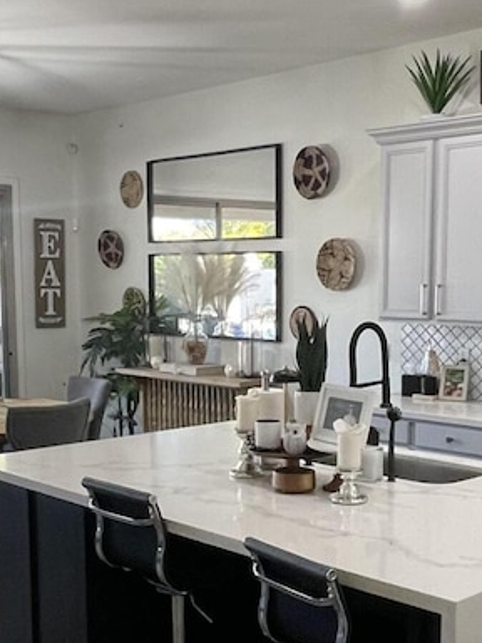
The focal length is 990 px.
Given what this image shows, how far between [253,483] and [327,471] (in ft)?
1.01

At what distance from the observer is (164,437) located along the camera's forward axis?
415 centimetres

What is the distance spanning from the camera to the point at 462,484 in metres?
3.19

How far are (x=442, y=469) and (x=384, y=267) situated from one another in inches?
85.7

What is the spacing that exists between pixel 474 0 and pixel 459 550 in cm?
326

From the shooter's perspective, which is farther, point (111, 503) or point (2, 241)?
point (2, 241)

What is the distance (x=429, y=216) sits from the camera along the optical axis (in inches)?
208

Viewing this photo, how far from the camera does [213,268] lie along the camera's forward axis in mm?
7148

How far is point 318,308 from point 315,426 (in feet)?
10.1

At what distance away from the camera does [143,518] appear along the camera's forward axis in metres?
2.81

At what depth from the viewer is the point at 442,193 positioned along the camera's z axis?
5221mm

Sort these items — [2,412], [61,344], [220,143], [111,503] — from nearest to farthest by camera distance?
[111,503] → [2,412] → [220,143] → [61,344]

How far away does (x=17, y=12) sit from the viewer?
5.06 meters

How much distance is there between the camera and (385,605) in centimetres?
263

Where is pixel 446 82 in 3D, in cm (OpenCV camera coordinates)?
(112, -128, 549)

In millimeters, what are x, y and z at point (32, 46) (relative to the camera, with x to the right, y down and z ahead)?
(-1183, -1552, 5799)

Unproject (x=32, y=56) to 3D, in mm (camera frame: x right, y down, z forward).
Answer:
(-1238, -1564, 6064)

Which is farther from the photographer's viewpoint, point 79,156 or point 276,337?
point 79,156

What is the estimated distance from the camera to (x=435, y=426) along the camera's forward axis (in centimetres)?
499

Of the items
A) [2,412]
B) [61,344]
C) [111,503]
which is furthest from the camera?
[61,344]

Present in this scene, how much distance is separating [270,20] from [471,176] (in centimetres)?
131

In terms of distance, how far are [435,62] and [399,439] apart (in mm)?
2124
